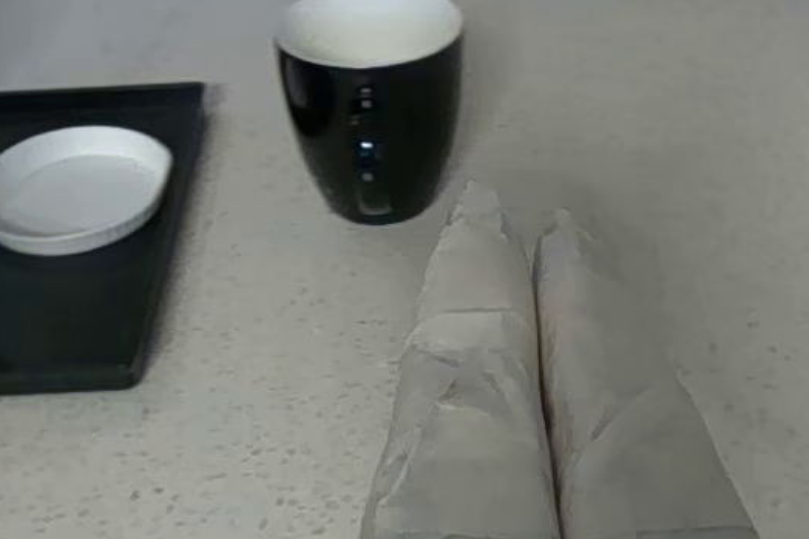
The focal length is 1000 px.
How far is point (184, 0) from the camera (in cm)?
71.1
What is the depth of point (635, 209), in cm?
50.7
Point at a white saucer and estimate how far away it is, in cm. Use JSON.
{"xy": [64, 192], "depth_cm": 51.9}
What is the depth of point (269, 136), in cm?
56.7
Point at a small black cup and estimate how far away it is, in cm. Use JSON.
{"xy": [366, 42], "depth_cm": 50.3}
